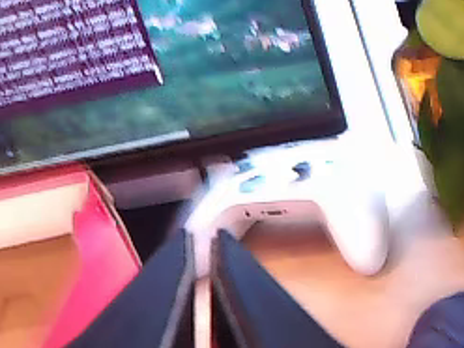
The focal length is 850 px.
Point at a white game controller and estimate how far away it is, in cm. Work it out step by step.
Location: (298, 184)
Edge pixels: (193, 207), (384, 207)
Apparent size = 384 - 193 = 191 px
True size ≈ 14.1 cm
Depth = focal length · true size / apparent size = 850 · 14.1 / 191 = 62.7 cm
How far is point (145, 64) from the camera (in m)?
0.518
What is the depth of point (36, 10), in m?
0.528
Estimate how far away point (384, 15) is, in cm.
60.9
